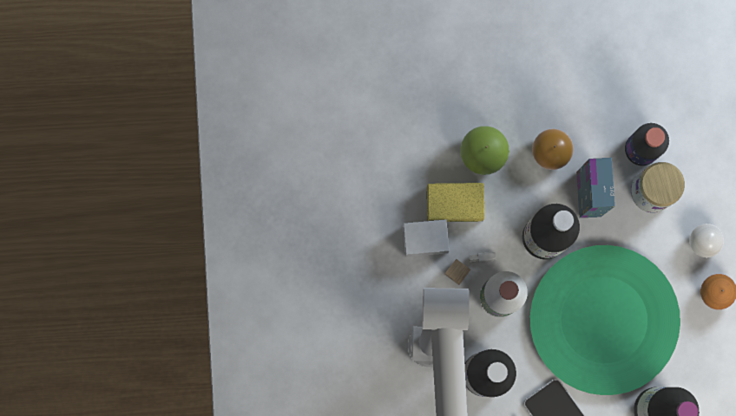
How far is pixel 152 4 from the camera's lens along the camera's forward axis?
391.4 centimetres

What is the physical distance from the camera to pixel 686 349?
302.6 cm

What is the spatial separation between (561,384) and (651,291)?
21.7 centimetres

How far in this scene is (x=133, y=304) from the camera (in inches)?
151.48

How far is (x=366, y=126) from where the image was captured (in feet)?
10.05

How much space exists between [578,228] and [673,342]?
1.010ft

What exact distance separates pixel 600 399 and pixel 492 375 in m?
0.36

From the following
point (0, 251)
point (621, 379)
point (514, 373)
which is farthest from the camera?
point (0, 251)

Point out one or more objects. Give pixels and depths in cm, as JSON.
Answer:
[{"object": "can", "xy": [657, 187], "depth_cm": 294.3}]

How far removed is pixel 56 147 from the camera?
3.88 metres

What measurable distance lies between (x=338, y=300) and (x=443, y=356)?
2.114ft

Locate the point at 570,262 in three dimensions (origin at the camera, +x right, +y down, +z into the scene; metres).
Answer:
(0.341, 0.091, 3.028)

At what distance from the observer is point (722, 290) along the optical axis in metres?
2.97

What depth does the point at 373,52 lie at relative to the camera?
3078 mm

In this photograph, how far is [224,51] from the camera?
3.08 metres

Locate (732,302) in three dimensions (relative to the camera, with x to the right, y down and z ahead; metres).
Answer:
(0.605, 0.157, 2.992)

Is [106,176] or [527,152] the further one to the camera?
[106,176]
